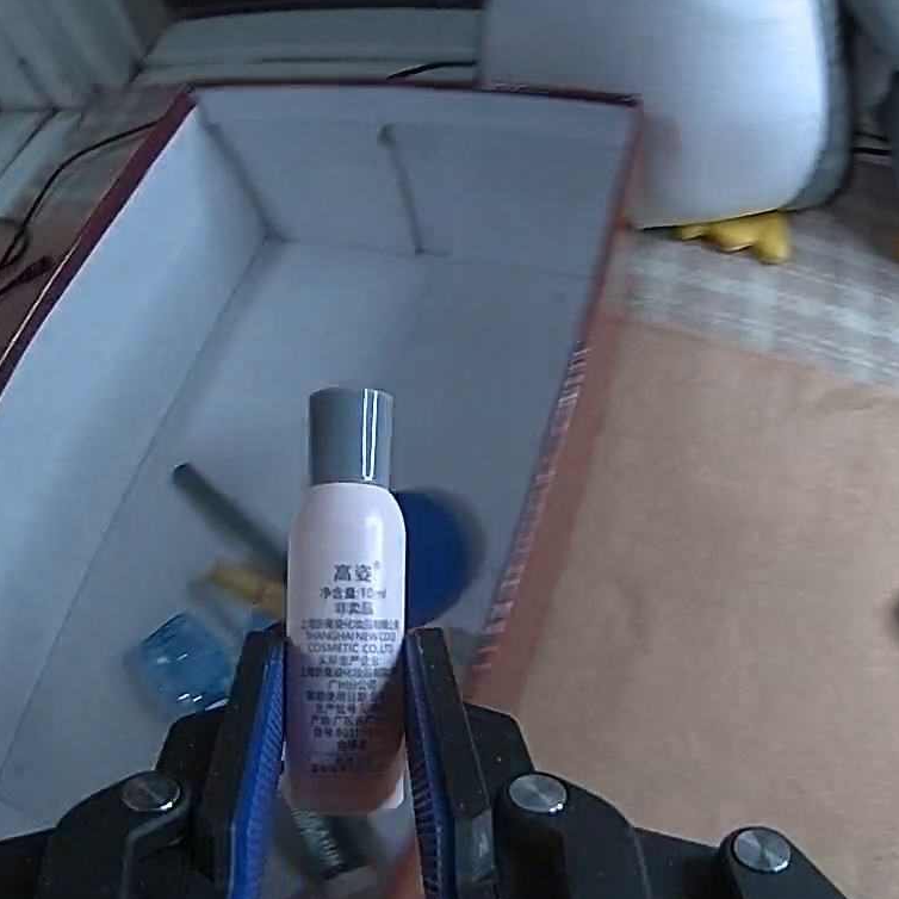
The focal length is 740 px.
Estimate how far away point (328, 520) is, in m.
0.117
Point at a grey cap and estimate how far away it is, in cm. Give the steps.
Pixel: (351, 436)
Edge pixels: (348, 482), (351, 390)
Span in the image = sqrt((351 - 348)^2 + (482 - 390)^2) = 92 px
Physical span: about 1.6 cm
Distance = focal length * physical span / span in the image = 740 * 1.6 / 92 = 12.9 cm
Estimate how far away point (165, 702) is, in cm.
26.2
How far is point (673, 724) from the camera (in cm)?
21.3
